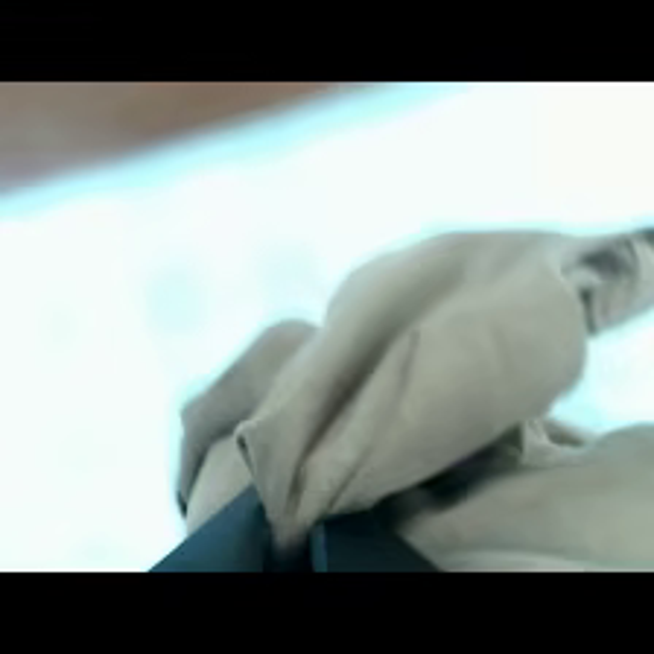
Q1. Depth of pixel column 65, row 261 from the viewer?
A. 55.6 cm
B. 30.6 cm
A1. A

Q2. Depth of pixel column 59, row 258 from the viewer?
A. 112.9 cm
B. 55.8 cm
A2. B

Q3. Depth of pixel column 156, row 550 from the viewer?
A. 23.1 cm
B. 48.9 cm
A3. B

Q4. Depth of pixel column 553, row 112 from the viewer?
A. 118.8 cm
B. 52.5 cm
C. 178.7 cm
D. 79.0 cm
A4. B

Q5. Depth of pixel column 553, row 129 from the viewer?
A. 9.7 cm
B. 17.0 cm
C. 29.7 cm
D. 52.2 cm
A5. D

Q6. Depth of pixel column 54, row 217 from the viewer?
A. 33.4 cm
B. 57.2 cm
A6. B

